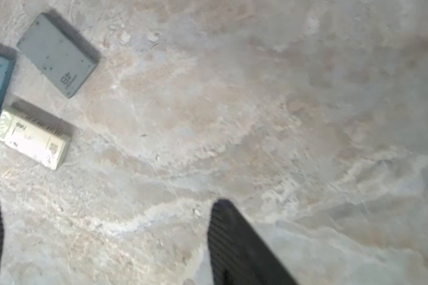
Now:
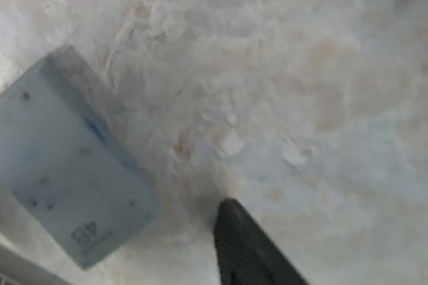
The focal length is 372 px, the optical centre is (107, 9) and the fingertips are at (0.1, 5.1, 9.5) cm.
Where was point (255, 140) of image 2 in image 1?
[134, 33]
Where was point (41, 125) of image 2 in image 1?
[44, 34]
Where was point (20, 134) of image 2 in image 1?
[36, 38]
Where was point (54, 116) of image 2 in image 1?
[48, 29]
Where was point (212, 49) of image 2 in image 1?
out of view
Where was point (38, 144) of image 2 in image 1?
[43, 42]
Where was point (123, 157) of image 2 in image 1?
[78, 45]
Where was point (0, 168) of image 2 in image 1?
[30, 55]
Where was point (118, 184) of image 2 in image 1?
[75, 53]
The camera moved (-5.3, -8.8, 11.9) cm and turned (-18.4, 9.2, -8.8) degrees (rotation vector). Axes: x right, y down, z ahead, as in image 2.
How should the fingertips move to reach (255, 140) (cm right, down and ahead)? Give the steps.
Same point in image 1: (134, 33)
Lens distortion: small
Without the rotation = (134, 33) rotated by (18.4, -9.2, 8.8) degrees = (79, -89)
Parallax in y = -89 - 140 = -229 px
Pixels from centre = -89 - 9 = -98 px
Depth = (focal length · move down - pixels from centre · move ahead) / parallax = (372 · (-8.8) - (-98) · 11.9) / (-229) = (-3273.6 - (-1166.2)) / (-229) = -2107.4 / (-229) = 9.2 cm
Right of the camera ≈ 3.7 cm
Down from the camera ≈ 3.0 cm
From the fingertips = (right, down, depth) - fingertips = (3.7, 3.0, 9.2) - (0.1, 5.1, 9.5) = (3.6, -2.1, -0.3) cm
Would closing now pinch that exact spot? no
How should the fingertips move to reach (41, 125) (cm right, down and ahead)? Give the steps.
Same point in image 1: (44, 34)
Lens distortion: small
Without the rotation = (44, 34) rotated by (18.4, -9.2, 8.8) degrees = (-17, -105)
Parallax in y = -105 - 125 = -230 px
Pixels from centre = -105 - 9 = -114 px
Depth = (focal length · move down - pixels from centre · move ahead) / parallax = (372 · (-8.8) - (-114) · 11.9) / (-230) = (-3273.6 - (-1356.6)) / (-230) = -1917 / (-230) = 8.3 cm
Right of the camera ≈ -1.5 cm
Down from the camera ≈ 2.4 cm
From the fingertips = (right, down, depth) - fingertips = (-1.5, 2.4, 8.3) - (0.1, 5.1, 9.5) = (-1.6, -2.7, -1.2) cm
Would closing now pinch that exact spot? no
